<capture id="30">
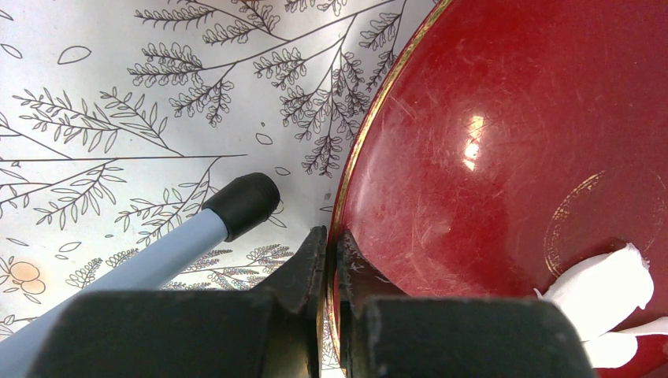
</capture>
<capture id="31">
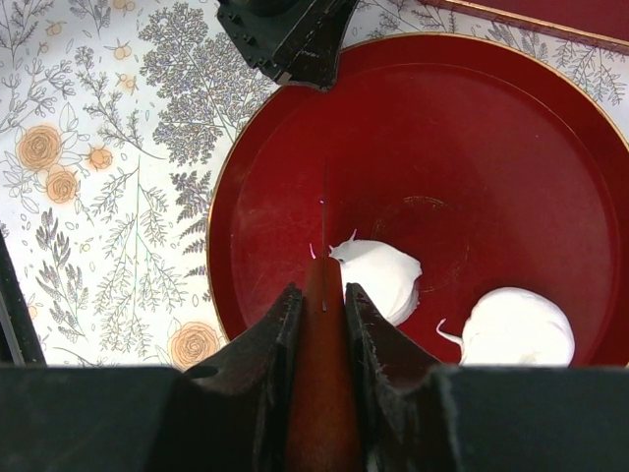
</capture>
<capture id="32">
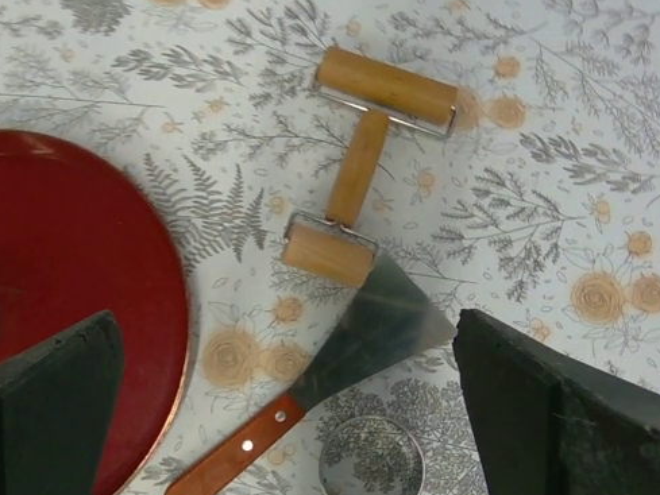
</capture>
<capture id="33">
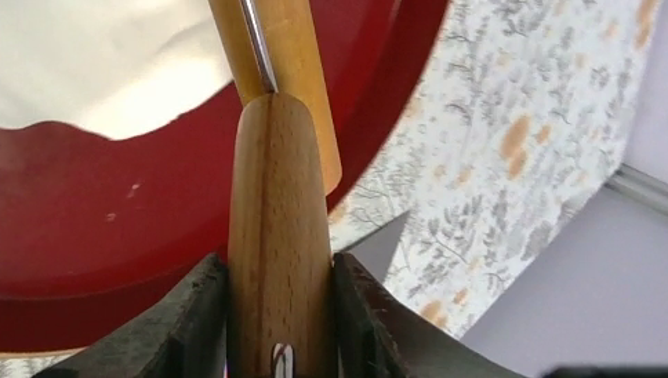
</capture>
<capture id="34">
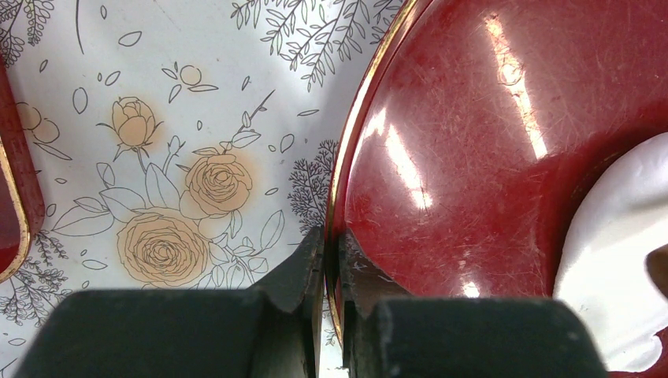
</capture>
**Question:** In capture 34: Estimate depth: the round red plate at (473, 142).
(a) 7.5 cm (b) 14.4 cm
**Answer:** b

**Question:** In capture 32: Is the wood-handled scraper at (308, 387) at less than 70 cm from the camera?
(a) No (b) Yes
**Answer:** b

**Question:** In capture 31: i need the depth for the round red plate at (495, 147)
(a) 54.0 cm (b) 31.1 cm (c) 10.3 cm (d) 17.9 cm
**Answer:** b

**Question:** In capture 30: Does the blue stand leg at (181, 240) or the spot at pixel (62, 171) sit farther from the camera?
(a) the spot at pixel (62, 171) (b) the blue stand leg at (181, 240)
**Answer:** a

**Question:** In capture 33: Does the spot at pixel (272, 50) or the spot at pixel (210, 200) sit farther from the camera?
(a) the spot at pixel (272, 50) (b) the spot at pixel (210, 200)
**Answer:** b

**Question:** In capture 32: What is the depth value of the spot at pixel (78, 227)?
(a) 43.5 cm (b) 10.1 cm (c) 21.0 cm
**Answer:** a

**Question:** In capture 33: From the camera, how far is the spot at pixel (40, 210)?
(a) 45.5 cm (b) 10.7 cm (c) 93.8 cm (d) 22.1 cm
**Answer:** d

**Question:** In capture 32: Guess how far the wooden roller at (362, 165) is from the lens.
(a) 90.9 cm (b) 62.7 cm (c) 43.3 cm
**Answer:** c

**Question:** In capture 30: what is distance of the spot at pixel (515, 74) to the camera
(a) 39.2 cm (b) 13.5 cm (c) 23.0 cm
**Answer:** b

